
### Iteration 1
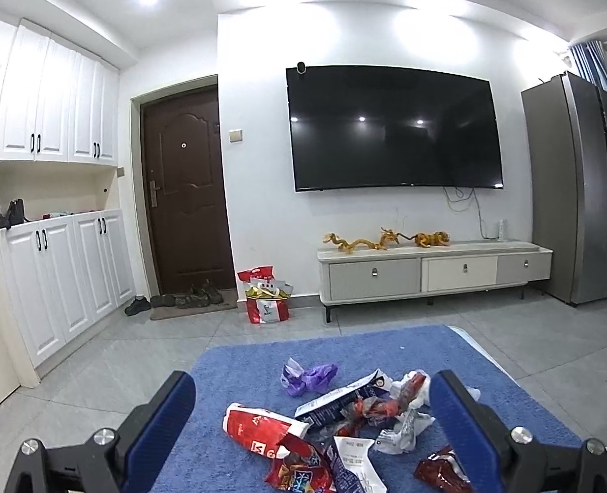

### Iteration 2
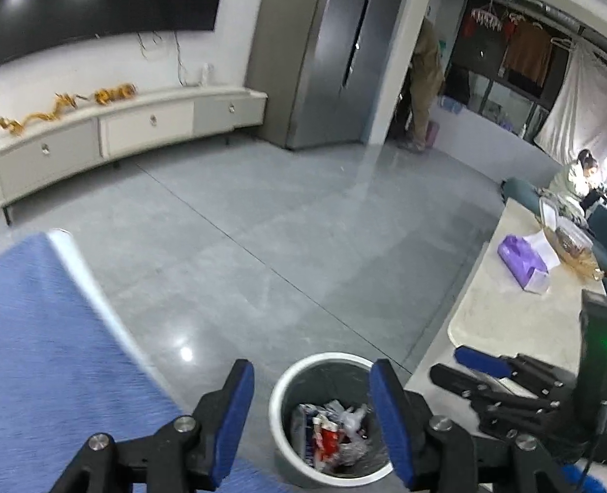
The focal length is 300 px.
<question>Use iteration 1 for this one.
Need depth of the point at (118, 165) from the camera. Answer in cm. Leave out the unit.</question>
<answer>241</answer>
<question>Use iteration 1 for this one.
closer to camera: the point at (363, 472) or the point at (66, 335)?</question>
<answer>point at (363, 472)</answer>
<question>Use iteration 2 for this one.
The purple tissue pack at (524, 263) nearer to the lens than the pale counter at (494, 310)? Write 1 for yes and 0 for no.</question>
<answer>0</answer>
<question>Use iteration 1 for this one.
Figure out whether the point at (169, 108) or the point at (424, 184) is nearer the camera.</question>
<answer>point at (424, 184)</answer>
